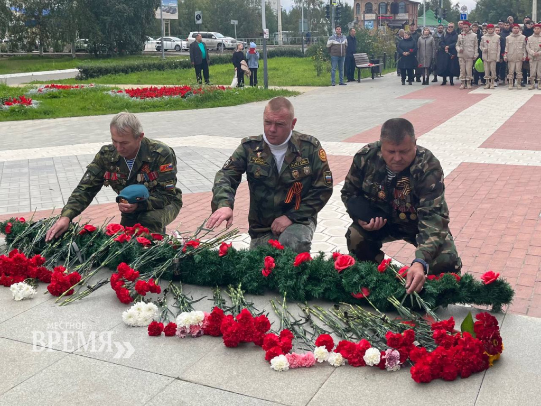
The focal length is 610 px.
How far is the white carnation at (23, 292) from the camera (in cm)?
389.6
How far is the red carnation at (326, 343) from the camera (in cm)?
302.3
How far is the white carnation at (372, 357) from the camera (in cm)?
290.4
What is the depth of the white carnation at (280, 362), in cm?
294.1
